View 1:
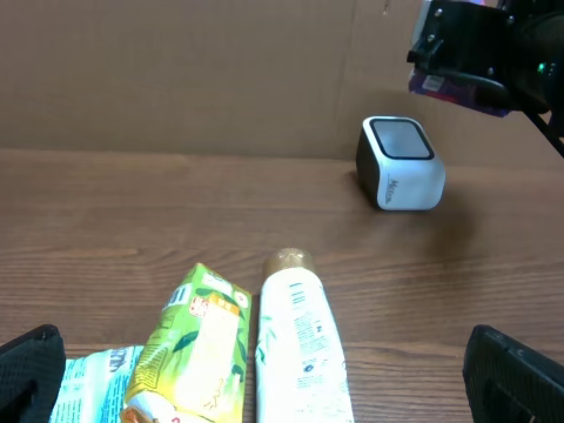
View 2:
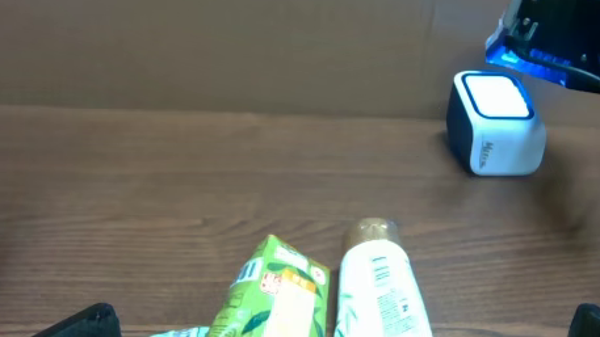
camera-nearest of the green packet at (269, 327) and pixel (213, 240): The green packet at (269, 327).
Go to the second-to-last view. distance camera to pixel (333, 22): 54.4 centimetres.
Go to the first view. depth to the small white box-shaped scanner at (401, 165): 48.7 centimetres.
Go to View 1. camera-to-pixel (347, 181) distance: 57.4 centimetres.
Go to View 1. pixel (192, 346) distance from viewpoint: 23.6 centimetres.
